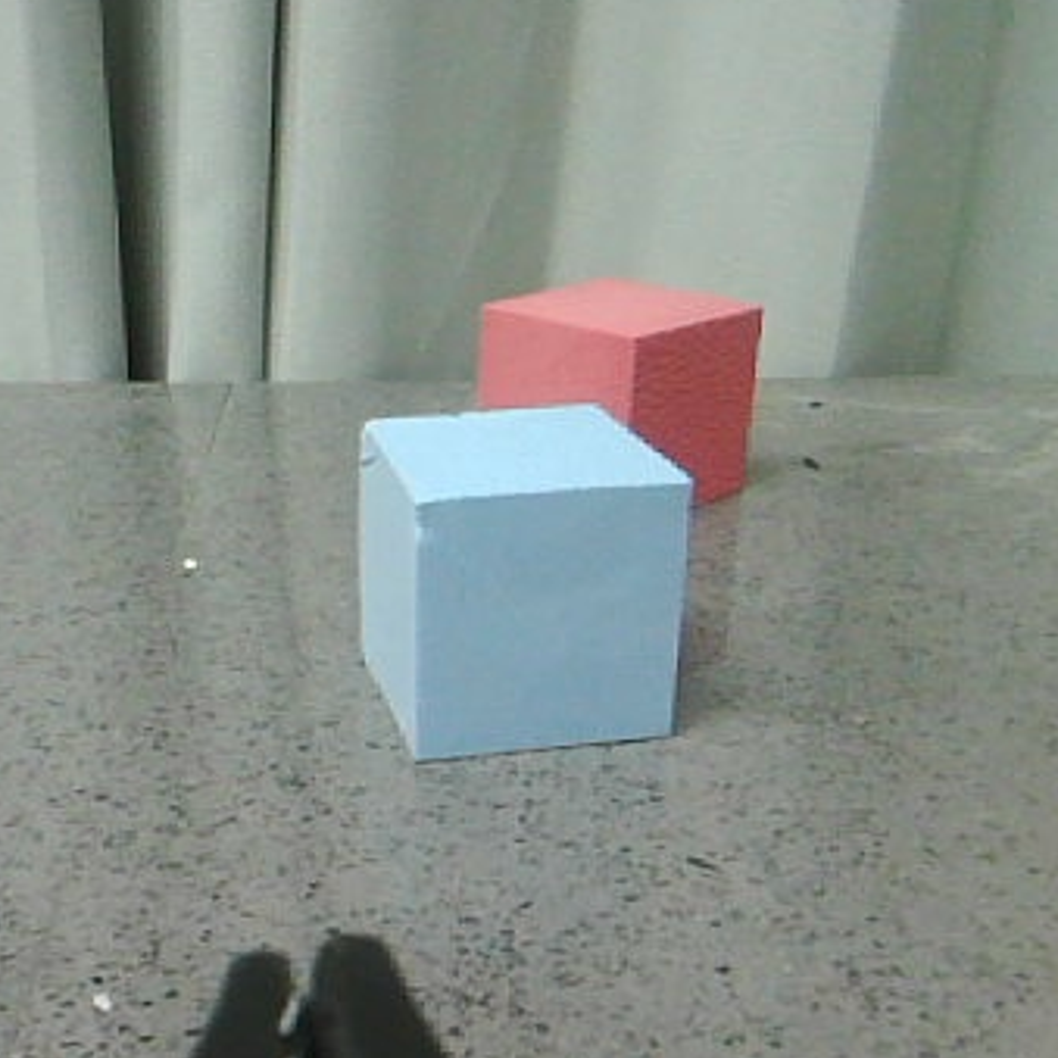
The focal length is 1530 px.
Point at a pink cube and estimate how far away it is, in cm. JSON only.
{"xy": [666, 357], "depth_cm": 45.0}
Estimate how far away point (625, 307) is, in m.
0.474
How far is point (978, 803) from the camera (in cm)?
31.4
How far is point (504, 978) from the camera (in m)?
0.264
